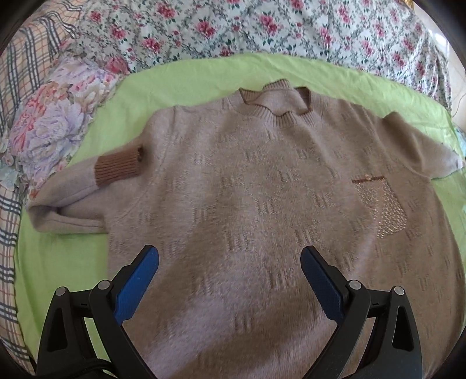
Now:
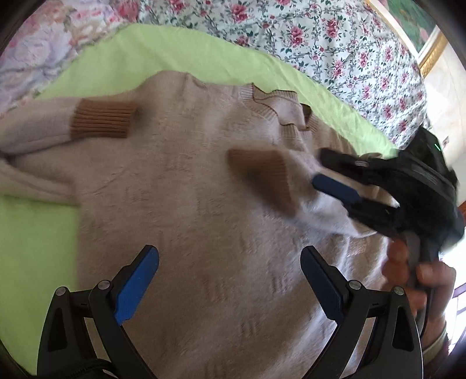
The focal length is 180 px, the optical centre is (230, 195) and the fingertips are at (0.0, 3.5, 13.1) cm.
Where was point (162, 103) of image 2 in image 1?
[159, 140]
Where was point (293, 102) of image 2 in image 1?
[285, 90]
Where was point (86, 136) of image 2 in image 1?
[109, 181]
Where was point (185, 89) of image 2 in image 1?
[176, 120]
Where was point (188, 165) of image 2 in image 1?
[183, 185]
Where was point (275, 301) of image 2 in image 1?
[273, 298]
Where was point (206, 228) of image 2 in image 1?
[200, 233]
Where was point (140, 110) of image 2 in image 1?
[145, 151]
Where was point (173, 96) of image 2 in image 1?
[167, 130]
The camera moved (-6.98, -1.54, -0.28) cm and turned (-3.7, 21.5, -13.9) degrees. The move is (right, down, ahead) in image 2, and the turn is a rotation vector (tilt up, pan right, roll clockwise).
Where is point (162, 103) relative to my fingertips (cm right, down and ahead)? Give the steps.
Match in image 1: (159, 140)
Lens distortion: noticeable, but triangulation still works here
Without the rotation = (159, 140) rotated by (3.7, -21.5, 13.9) degrees = (83, 81)
Disparity in x = 83 - 162 = -79 px
Pixels from centre = 83 - 230 = -147 px
Depth = (focal length × move right - pixels from centre × move ahead) / disparity = (180 × (-6.98) - (-147) × (-0.28)) / (-79) = (-1256.4 - 41.16) / (-79) = -1297.56 / (-79) = 16.4 cm
Right of the camera ≈ -7.3 cm
Down from the camera ≈ -9.7 cm
Offset = (right, down, depth) - fingertips = (-7.3, -9.7, 16.4) - (0.0, 3.5, 13.1) = (-7.3, -13.2, 3.3) cm
Between the fingers? no
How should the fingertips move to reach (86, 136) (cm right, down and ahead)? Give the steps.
Match in image 1: (109, 181)
Lens distortion: noticeable, but triangulation still works here
Without the rotation = (109, 181) rotated by (3.7, -21.5, 13.9) degrees = (-20, 107)
Disparity in x = -20 - 86 = -106 px
Pixels from centre = -20 - 230 = -250 px
Depth = (focal length × move right - pixels from centre × move ahead) / disparity = (180 × (-6.98) - (-250) × (-0.28)) / (-106) = (-1256.4 - 70) / (-106) = -1326.4 / (-106) = 12.5 cm
Right of the camera ≈ -14.0 cm
Down from the camera ≈ -5.7 cm
Offset = (right, down, depth) - fingertips = (-14.0, -5.7, 12.5) - (0.0, 3.5, 13.1) = (-14.0, -9.2, -0.6) cm
Between the fingers? no
